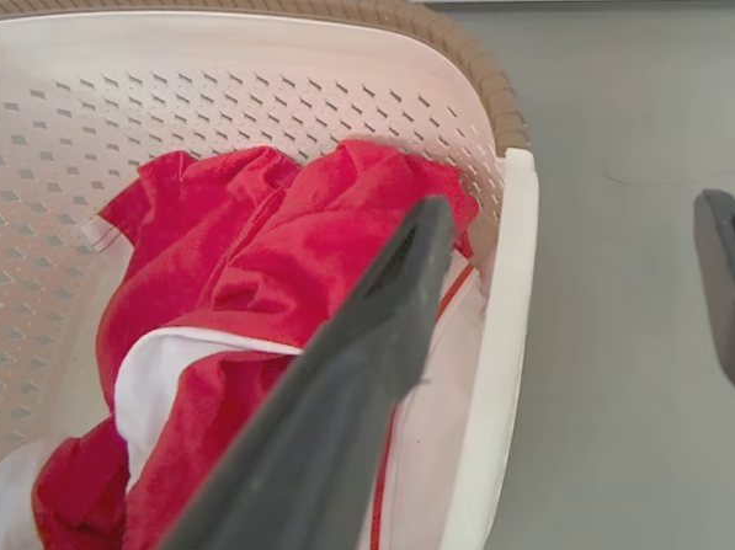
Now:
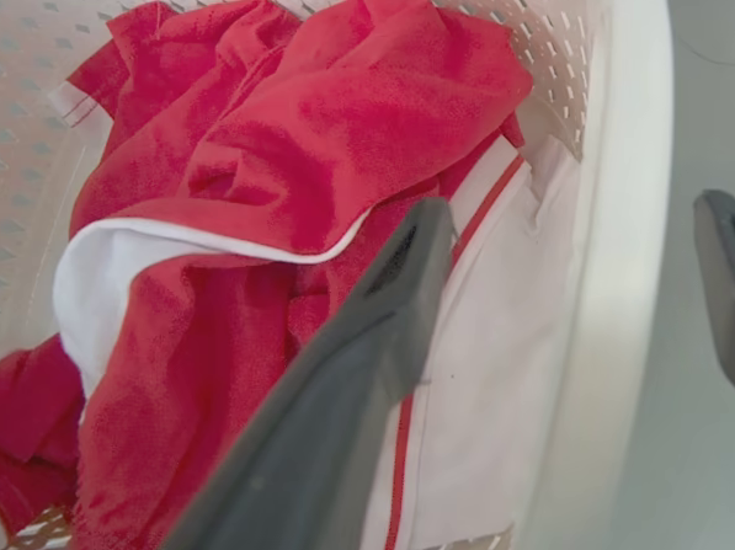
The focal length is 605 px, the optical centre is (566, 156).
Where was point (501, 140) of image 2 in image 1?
[451, 263]
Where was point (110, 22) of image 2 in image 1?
[139, 168]
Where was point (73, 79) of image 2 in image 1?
[103, 213]
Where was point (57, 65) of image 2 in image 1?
[90, 203]
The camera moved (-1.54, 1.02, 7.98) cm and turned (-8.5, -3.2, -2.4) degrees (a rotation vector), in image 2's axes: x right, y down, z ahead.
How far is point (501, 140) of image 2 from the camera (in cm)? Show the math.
In image 1: (451, 263)
Lens distortion: small
Corrected for the turn = (451, 263) rotated by (8.5, 3.2, 2.4) degrees = (485, 168)
Disparity in y = 168 - 140 = 28 px
Pixels from centre = 168 - 156 = 12 px
Depth = (focal length * move down - pixels from centre * move ahead) / disparity = (605 * 1.02 - 12 * 7.98) / 28 = (617.1 - 95.76) / 28 = 521.34 / 28 = 18.6 cm
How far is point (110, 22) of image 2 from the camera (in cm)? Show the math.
In image 1: (139, 168)
Lens distortion: too large to triangulate
Depth ~ 25.1 cm
